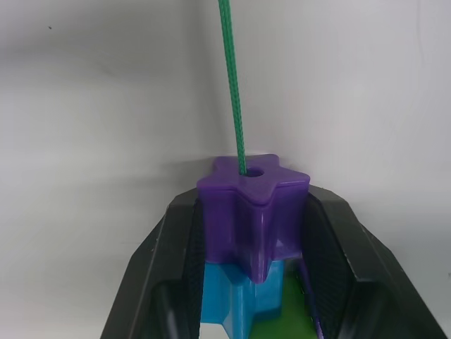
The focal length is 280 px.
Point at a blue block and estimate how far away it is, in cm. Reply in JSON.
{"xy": [234, 300], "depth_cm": 9.1}
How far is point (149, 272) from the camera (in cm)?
6.1
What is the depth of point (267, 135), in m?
0.09
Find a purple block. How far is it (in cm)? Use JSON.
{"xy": [252, 212], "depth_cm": 7.5}
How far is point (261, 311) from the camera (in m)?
0.10
